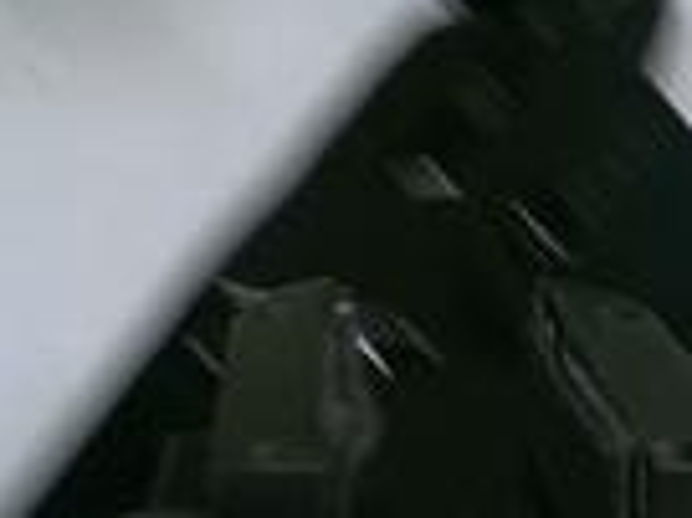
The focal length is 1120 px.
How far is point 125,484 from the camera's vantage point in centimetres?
17.8

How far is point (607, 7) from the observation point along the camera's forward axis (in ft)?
0.738

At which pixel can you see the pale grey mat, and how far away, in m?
(33, 212), 0.212 m

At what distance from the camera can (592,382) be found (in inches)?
3.44

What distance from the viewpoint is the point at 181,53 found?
233 mm

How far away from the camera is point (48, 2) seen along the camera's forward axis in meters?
0.243

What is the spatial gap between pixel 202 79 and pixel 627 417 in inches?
6.43

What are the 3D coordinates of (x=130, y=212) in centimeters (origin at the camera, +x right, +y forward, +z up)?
(-4.1, 21.1, 0.9)

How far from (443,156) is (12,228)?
0.268 feet

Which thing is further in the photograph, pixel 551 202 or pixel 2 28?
pixel 2 28

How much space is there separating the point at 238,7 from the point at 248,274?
68 mm

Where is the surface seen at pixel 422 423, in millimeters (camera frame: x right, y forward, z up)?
(12, 180, -27)

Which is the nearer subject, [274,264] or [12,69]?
[274,264]

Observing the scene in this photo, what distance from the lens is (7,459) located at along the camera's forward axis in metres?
0.184

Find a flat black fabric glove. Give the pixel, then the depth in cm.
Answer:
(592, 187), 20.2 cm

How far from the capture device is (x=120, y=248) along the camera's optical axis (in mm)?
207

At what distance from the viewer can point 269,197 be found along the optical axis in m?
0.211

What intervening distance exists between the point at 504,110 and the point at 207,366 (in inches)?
2.91
